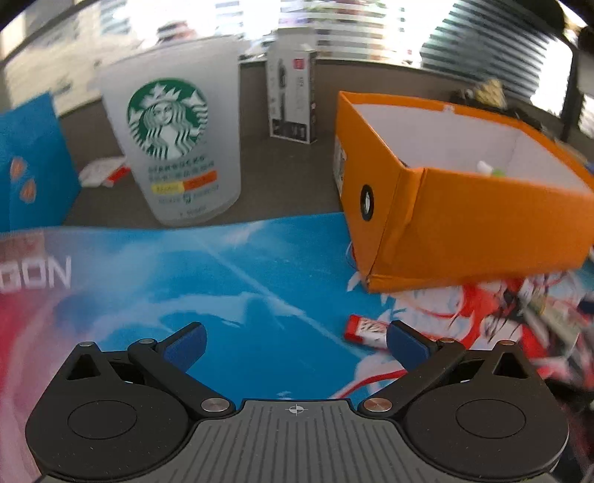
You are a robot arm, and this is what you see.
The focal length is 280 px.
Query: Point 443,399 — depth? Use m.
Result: approximately 0.056 m
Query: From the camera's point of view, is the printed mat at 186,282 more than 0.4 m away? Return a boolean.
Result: false
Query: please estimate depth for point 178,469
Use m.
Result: approximately 0.037 m
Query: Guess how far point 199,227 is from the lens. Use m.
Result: approximately 0.267 m
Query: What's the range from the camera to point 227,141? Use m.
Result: approximately 0.241 m
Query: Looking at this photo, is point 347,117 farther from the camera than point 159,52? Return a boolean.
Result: true
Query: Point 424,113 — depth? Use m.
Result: approximately 0.274 m
